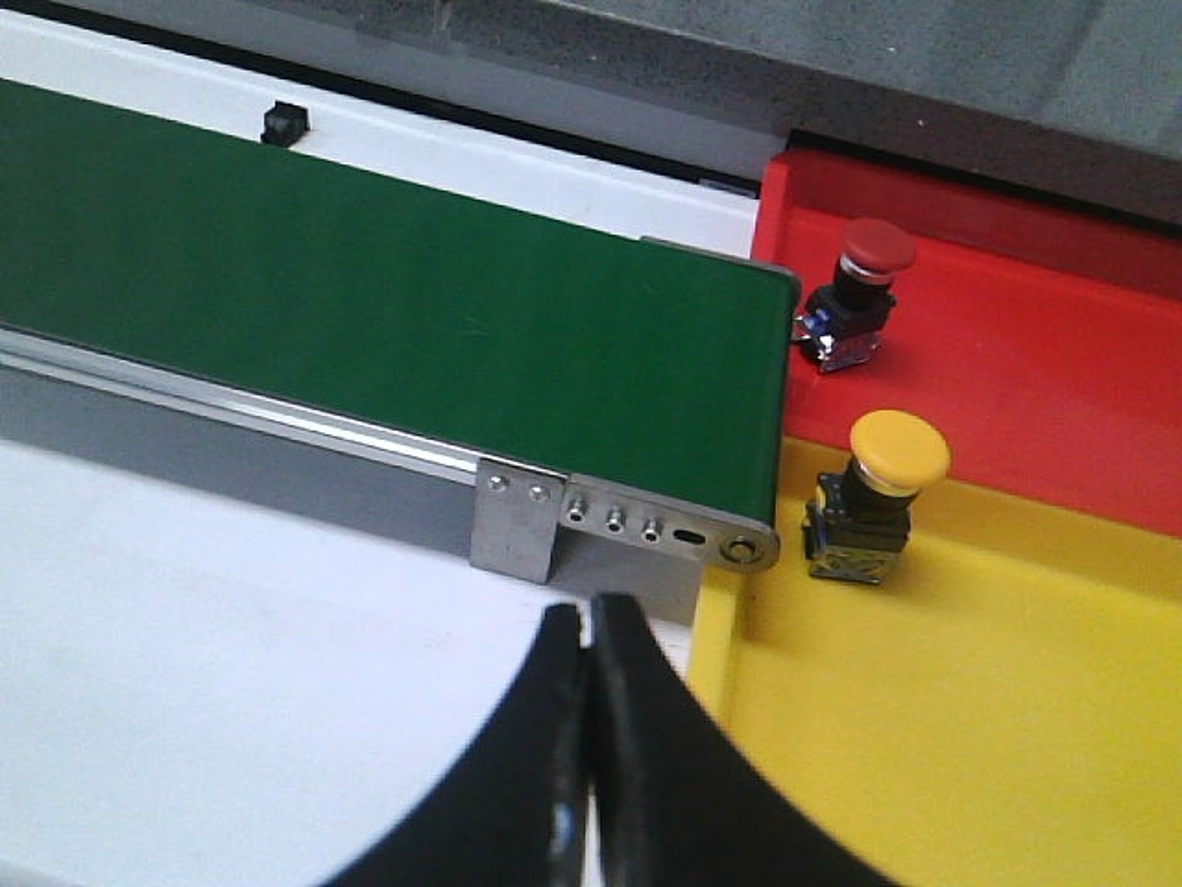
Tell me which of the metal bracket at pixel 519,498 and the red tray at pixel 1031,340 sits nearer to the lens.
The metal bracket.
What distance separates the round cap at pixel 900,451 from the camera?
347mm.
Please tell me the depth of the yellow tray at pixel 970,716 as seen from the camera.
361mm.
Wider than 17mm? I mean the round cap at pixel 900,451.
Yes.
